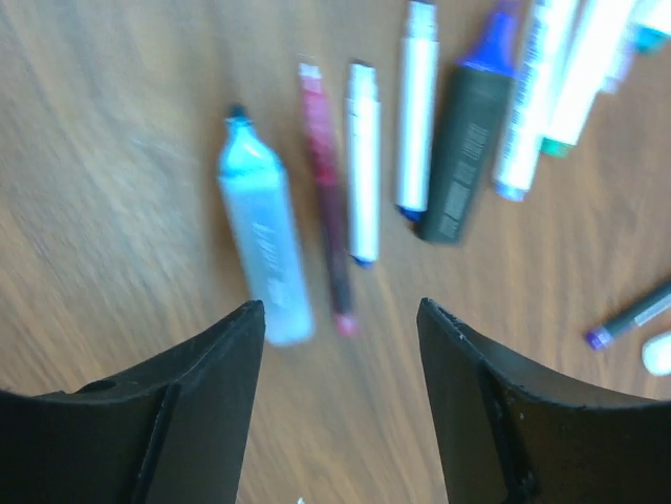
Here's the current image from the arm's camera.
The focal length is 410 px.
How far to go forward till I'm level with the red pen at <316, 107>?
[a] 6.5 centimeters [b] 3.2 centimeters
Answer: a
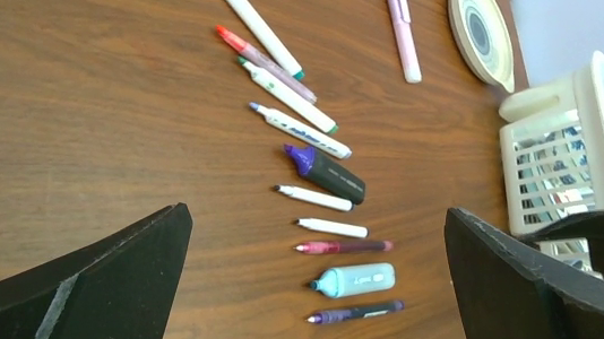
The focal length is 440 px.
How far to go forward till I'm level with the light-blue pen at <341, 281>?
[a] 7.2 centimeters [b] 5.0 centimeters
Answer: a
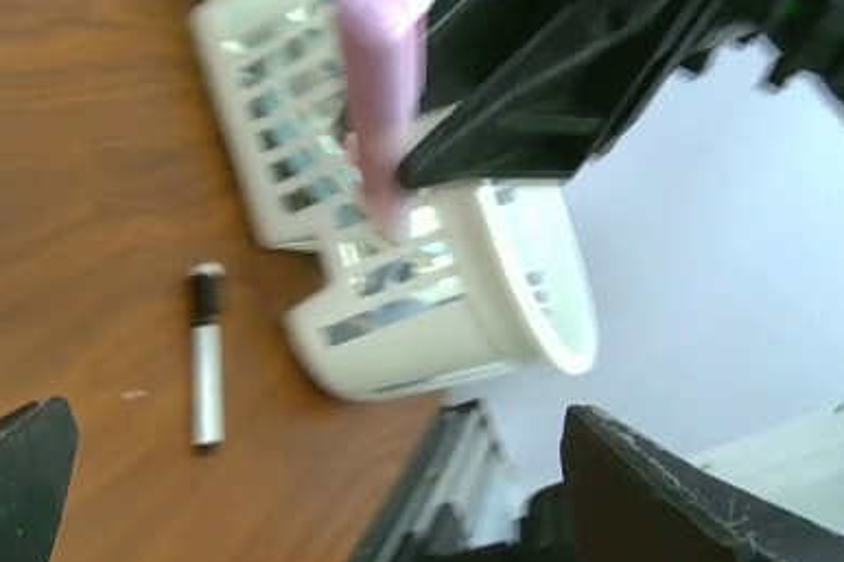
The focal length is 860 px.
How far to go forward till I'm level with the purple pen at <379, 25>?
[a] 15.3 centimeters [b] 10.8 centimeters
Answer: b
